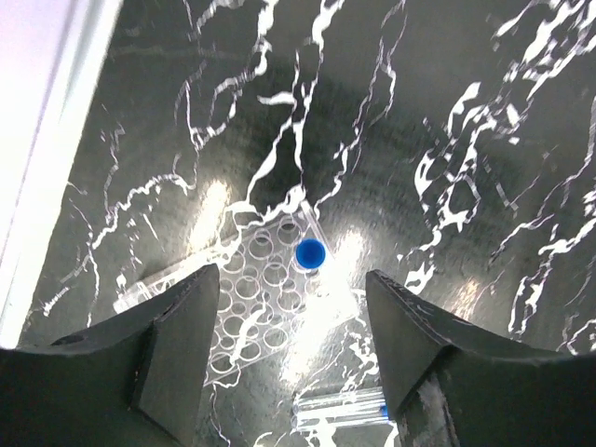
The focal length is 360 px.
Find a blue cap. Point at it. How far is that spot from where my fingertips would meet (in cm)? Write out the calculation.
Where the fingertips would meet: at (294, 274), depth ~ 14.9 cm
Blue cap: at (309, 250), depth ~ 16.1 cm
Ahead = object depth - fingertip depth = 16.1 - 14.9 = 1.2 cm
Right of the fingertips ~ 0.6 cm
Down from the fingertips ~ -0.9 cm
Total distance = sqrt(ahead**2 + right**2 + down**2) = sqrt(1.2**2 + 0.6**2 + (-0.9)**2) = 1.6 cm
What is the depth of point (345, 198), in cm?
24.5
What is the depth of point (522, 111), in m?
0.24
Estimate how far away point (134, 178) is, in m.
0.23
